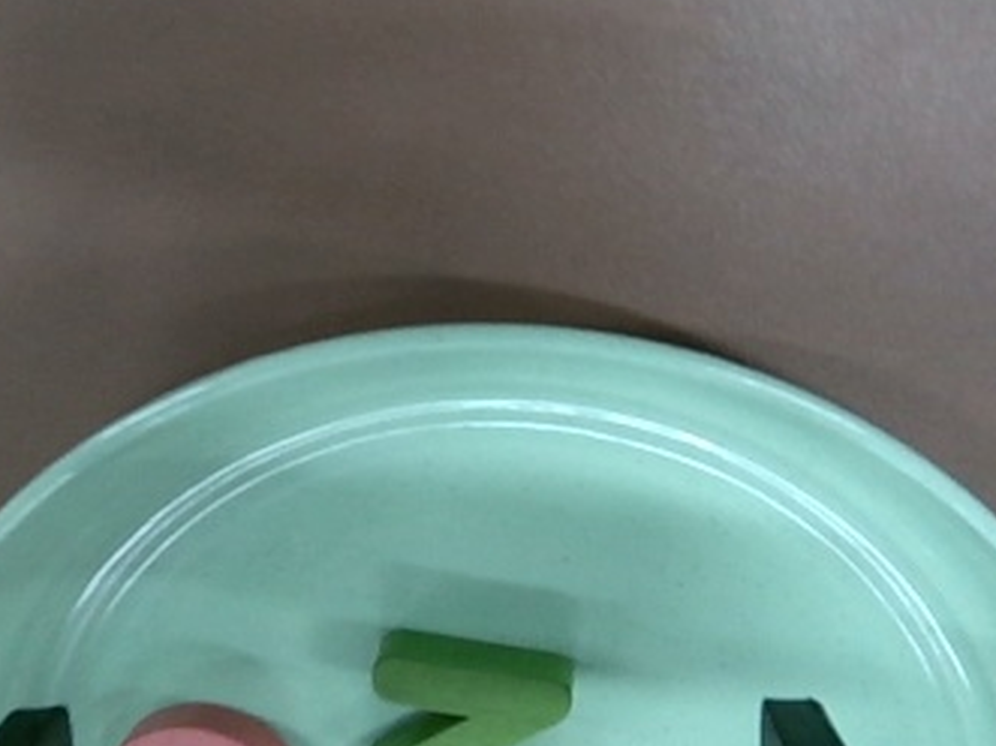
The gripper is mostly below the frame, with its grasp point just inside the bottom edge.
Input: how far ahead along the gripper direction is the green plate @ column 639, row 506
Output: The green plate @ column 639, row 506 is 1.8 centimetres ahead.
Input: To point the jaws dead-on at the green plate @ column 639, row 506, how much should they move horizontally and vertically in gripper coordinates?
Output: Move the gripper 3.3 centimetres right and 2.6 centimetres up.
